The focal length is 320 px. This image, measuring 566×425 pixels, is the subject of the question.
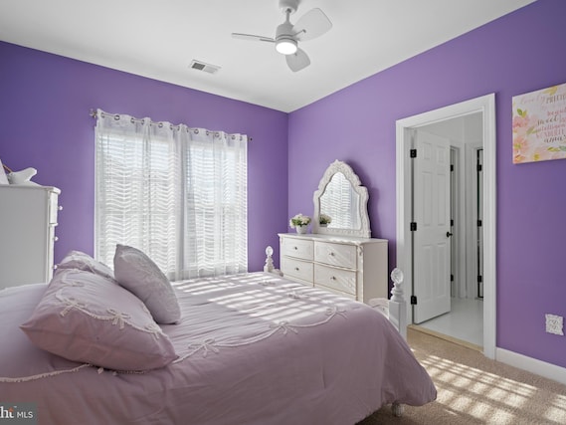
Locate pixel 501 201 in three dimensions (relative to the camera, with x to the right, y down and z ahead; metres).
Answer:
(1.80, -0.09, 2.60)

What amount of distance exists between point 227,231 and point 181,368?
3133mm

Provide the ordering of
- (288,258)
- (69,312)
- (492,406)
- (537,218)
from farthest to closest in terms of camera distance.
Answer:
(288,258) → (537,218) → (492,406) → (69,312)

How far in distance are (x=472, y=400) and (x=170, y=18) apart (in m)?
3.60

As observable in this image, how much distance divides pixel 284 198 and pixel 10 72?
3.39 m

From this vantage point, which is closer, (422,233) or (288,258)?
(422,233)

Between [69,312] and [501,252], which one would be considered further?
[501,252]

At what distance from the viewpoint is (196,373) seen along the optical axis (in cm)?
117

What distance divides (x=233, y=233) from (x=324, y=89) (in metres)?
2.24

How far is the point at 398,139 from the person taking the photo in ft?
11.2

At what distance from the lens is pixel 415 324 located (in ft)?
11.4

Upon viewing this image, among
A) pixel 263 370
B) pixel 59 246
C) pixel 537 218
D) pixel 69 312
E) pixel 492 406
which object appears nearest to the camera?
pixel 69 312

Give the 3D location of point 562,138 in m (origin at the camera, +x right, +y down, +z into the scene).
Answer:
(1.99, -0.52, 2.25)

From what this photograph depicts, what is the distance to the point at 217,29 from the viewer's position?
2801 mm

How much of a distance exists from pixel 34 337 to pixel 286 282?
1730 millimetres

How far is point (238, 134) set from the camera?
4.35 metres

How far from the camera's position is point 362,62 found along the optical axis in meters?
3.38

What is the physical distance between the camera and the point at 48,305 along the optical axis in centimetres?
104

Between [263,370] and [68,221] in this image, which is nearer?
[263,370]

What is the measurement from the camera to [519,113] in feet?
8.08

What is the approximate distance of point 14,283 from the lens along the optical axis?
7.67 ft

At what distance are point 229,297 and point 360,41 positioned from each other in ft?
8.34

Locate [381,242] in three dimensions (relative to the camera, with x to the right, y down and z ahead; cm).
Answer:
(105, 32, 339)
